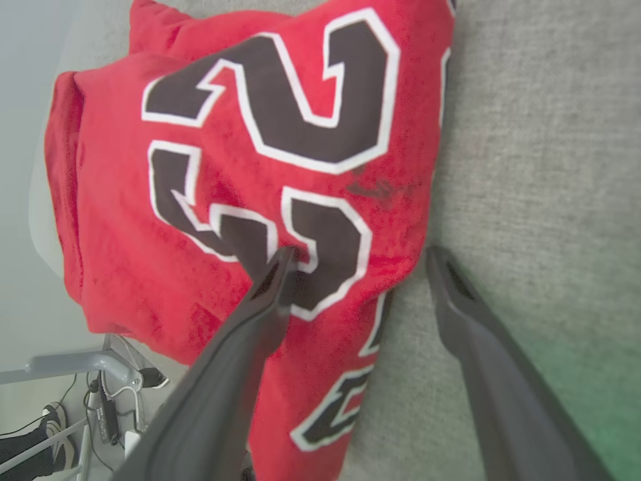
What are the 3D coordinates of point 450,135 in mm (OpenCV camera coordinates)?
(38, -31, 91)

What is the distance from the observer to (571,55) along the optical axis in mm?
72

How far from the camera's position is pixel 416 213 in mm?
88

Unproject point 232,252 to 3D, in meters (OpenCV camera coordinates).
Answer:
(-0.028, 0.004, 0.109)

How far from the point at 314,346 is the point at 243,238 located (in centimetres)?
4.1

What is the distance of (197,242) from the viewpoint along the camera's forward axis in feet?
0.418

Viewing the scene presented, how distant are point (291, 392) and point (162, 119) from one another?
0.097 m

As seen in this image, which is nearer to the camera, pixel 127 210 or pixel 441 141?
pixel 441 141

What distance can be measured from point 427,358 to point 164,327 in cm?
11.3

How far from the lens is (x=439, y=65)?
83 mm

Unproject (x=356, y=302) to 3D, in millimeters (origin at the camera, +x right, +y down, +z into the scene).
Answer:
(11, 18, 96)

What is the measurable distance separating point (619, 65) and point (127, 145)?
0.543ft

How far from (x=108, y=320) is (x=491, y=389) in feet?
0.580

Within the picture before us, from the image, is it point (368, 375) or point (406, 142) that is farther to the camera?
point (368, 375)

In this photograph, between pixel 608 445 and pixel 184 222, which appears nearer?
pixel 608 445

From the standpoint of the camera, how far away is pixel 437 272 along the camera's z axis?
3.44 inches

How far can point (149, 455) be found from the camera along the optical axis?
0.055m

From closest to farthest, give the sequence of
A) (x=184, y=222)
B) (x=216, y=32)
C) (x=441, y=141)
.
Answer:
(x=441, y=141) → (x=184, y=222) → (x=216, y=32)

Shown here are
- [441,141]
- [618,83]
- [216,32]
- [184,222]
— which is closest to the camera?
[618,83]

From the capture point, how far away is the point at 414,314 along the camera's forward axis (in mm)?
99

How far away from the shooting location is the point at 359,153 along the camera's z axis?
0.083 meters

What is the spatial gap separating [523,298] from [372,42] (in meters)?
0.076

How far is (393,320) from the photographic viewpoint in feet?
0.341
